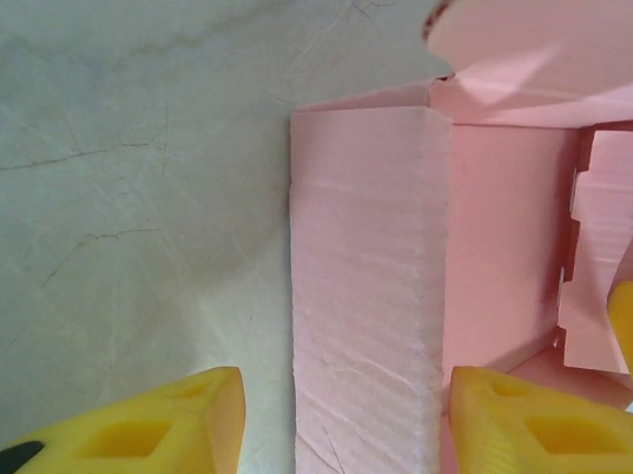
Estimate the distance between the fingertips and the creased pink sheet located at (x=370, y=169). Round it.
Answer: About 4 centimetres.
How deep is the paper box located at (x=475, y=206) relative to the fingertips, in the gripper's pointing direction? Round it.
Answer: About 8 centimetres.
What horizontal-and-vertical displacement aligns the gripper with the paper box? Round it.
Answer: Right: 5 centimetres / up: 1 centimetre.
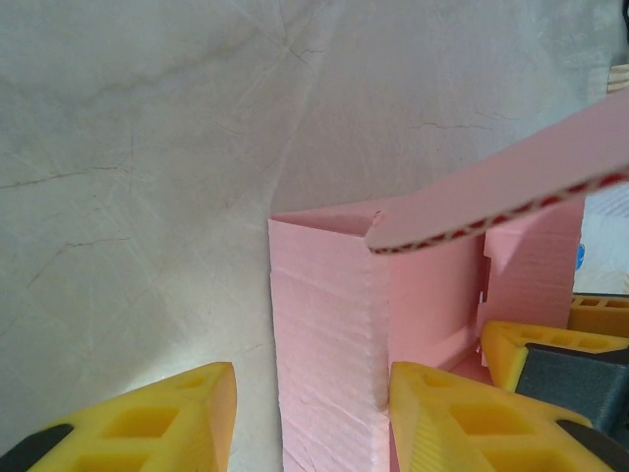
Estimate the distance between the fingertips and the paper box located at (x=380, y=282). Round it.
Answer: About 3 centimetres.
